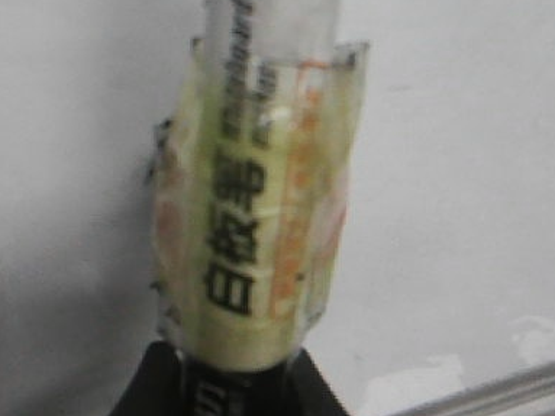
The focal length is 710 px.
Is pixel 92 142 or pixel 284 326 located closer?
pixel 284 326

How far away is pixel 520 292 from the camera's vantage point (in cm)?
17.2

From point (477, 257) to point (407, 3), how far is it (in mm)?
61

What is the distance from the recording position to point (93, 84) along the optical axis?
119mm

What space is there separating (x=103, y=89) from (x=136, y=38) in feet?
0.03

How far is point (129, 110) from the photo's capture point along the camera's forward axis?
0.12 meters

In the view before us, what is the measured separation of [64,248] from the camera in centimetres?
13.1

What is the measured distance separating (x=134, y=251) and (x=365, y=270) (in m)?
0.05

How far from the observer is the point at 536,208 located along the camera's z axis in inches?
6.37

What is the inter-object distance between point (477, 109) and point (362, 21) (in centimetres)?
3.2

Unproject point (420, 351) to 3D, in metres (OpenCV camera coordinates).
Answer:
(0.033, 0.034, 0.171)

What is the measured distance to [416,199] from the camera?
0.15 meters

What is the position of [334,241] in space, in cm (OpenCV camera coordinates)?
(1.0, 0.6, 12.4)

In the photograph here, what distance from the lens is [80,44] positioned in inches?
4.53

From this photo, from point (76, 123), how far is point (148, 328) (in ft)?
0.15

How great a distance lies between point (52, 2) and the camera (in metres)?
0.11

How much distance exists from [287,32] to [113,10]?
1.91 inches

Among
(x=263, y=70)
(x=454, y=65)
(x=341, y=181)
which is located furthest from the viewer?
(x=454, y=65)

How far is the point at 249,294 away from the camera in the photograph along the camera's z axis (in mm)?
88

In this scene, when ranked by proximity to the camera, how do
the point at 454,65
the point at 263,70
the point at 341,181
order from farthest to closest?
1. the point at 454,65
2. the point at 341,181
3. the point at 263,70

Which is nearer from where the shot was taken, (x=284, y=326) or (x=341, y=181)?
(x=284, y=326)

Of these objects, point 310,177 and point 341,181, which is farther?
point 341,181

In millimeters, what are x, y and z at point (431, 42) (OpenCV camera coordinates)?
(29, -31, 136)
